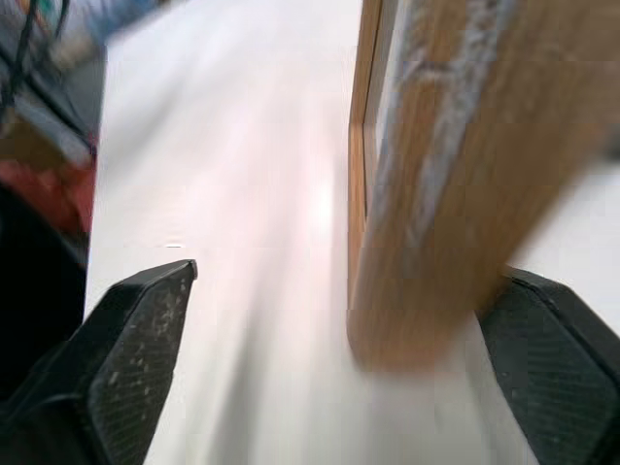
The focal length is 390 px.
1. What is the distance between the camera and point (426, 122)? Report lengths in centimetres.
6.2 cm
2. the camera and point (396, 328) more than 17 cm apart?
Nope
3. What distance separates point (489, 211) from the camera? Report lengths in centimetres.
6.4 cm
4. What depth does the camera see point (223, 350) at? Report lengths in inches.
6.4 in
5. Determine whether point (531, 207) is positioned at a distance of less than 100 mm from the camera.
Yep
